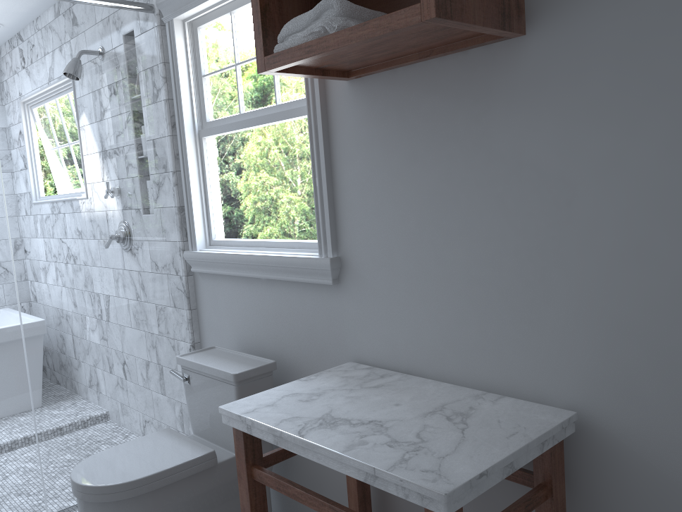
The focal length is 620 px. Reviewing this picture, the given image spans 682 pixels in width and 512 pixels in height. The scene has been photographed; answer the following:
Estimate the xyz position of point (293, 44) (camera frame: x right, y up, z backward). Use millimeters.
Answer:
(-127, 567, -1673)

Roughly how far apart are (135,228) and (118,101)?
139 cm

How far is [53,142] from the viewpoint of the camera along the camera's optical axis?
6515 millimetres

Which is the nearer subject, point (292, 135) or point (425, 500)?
point (425, 500)

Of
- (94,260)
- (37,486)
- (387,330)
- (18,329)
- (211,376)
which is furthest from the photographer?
(94,260)

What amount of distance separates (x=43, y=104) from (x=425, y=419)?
631 cm

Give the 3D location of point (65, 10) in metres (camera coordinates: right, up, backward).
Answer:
(-2.90, 2.58, -6.58)

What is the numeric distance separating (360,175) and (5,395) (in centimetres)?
445

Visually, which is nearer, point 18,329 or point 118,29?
point 18,329

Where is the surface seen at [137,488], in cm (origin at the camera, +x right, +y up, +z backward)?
(-68, -77, -207)

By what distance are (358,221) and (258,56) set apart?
2.03 ft

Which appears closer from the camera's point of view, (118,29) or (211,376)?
(211,376)

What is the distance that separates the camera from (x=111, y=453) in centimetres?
230

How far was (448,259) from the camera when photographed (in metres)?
1.83

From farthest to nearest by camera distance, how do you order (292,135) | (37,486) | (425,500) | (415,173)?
(292,135) > (37,486) > (415,173) > (425,500)

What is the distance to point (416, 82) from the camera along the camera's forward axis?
182 centimetres

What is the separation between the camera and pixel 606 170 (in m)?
1.45

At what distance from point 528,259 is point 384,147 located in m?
0.59

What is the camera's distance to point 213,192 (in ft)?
18.2

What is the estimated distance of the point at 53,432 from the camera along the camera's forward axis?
5.03 meters

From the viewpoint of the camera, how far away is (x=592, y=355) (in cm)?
154

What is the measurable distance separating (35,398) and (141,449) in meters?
3.61

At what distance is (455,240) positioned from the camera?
180cm
